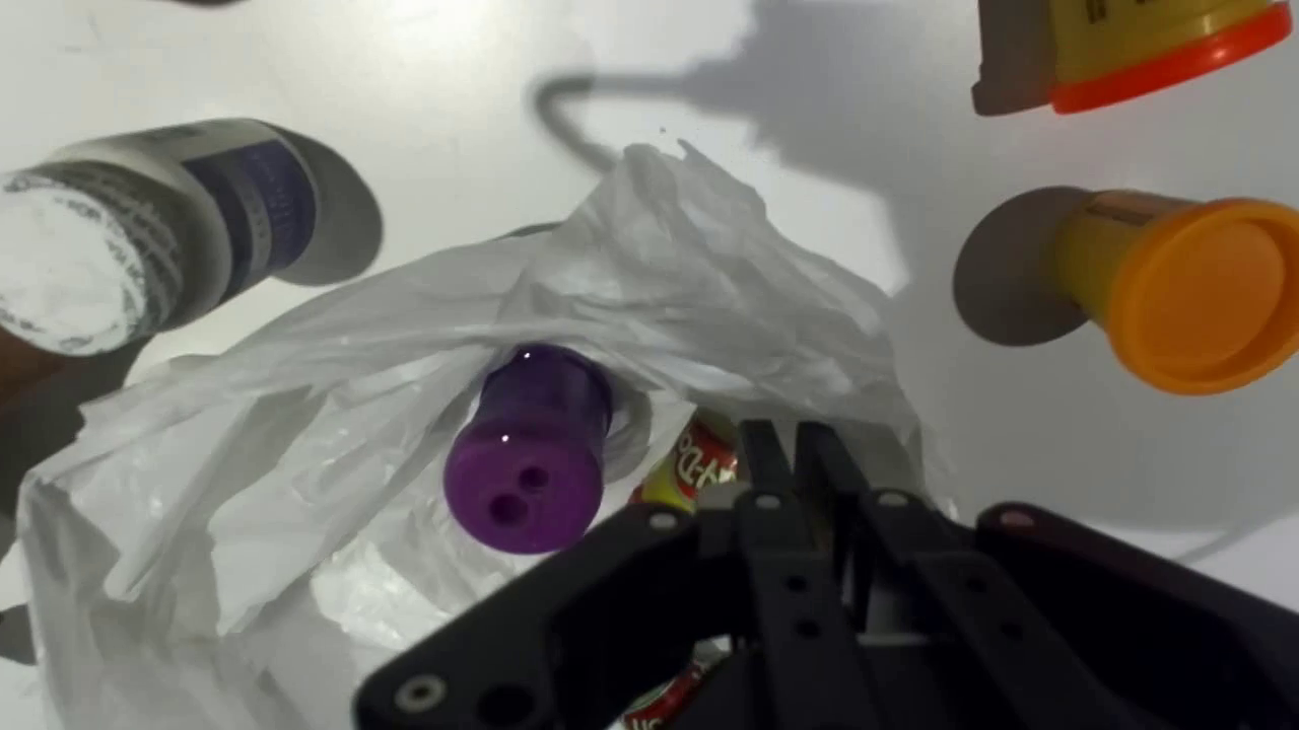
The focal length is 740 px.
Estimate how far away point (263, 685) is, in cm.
28.7
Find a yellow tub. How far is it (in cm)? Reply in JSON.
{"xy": [1094, 264], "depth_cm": 20.7}
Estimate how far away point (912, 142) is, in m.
0.226
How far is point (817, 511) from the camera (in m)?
0.153
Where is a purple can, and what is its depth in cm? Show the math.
Pixel: (528, 451)
Edges: (472, 419), (603, 486)
Size in the image = √((603 − 472)² + (486 − 419)²) = 147 px
Real size ≈ 4.1 cm
Depth = focal length × real size ÷ size in the image = 740 × 4.1 ÷ 147 = 20.6 cm
